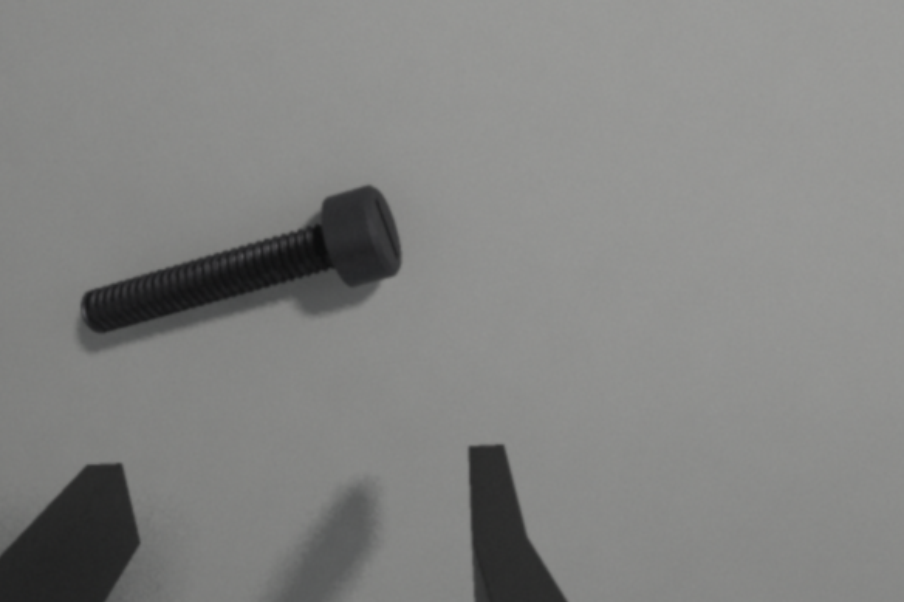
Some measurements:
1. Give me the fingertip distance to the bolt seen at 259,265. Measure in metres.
0.054
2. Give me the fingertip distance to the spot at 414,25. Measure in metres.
0.105
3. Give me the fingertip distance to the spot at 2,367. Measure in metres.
0.114
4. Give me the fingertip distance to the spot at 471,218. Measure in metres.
0.075
